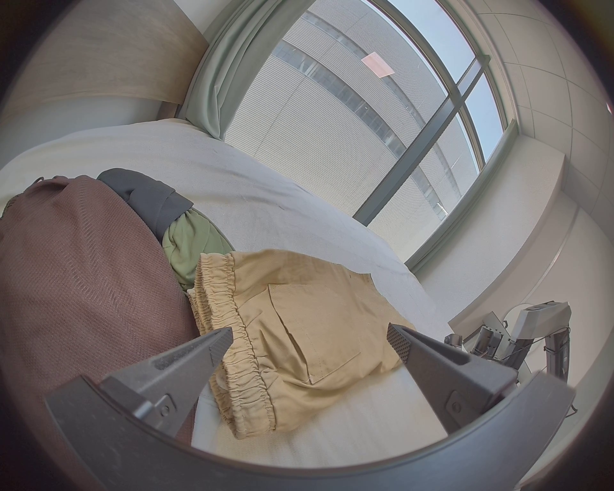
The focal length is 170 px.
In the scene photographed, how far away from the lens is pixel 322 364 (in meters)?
0.143

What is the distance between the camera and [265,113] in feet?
2.783

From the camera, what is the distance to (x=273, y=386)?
0.104 metres

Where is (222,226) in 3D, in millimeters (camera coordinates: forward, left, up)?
(276, 151, 35)

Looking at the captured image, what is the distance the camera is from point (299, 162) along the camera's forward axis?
109.6 centimetres

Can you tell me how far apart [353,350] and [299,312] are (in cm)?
9.2

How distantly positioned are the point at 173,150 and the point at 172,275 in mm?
446

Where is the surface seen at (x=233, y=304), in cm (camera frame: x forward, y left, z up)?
(14.1, 6.8, -5.4)

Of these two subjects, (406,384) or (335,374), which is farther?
(406,384)

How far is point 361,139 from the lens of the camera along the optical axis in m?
1.076

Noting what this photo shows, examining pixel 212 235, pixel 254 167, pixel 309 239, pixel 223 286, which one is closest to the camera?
pixel 223 286

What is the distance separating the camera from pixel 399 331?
79 mm

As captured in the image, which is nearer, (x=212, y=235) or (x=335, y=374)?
(x=335, y=374)

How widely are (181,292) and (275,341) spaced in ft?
0.357

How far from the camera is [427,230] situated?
5.499 feet

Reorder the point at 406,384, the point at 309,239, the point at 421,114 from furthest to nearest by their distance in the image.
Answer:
1. the point at 421,114
2. the point at 309,239
3. the point at 406,384

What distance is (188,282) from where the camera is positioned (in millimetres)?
157

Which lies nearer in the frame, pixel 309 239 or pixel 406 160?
pixel 309 239

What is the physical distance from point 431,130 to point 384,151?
0.493 metres

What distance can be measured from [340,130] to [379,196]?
0.640 m

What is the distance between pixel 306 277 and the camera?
255 millimetres

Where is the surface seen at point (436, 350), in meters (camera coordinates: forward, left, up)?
(0.051, -0.055, -0.045)

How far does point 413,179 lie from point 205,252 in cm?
164.9
